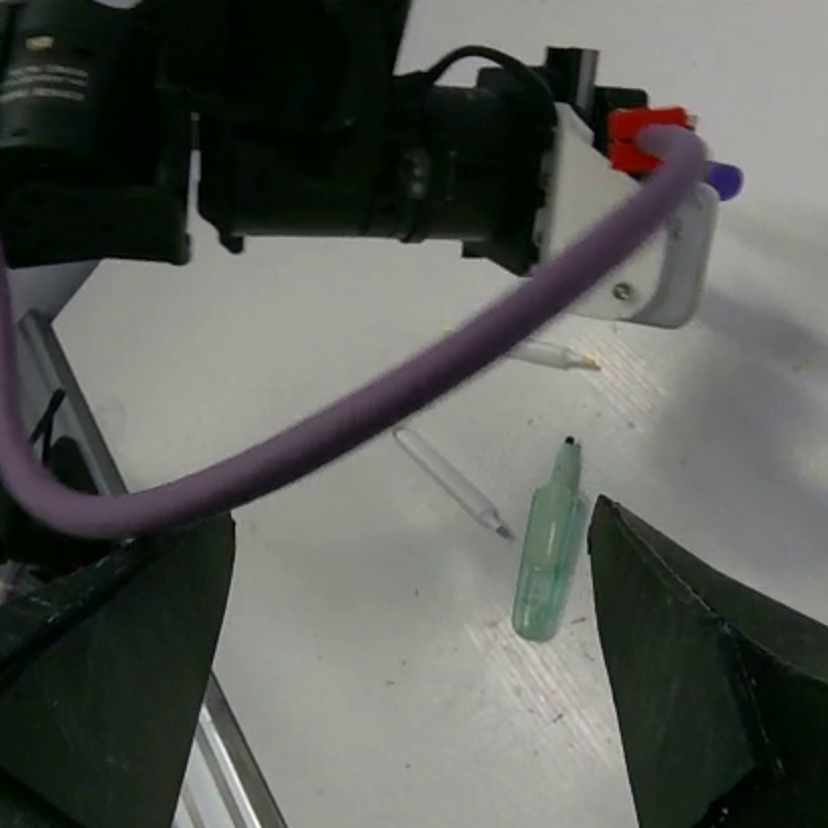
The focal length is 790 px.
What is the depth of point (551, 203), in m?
0.25
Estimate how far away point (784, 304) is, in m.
0.43
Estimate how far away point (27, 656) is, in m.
0.08
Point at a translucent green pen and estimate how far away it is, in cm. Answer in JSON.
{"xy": [547, 547], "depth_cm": 43.9}
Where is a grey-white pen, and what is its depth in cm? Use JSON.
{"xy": [451, 479], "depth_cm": 49.7}
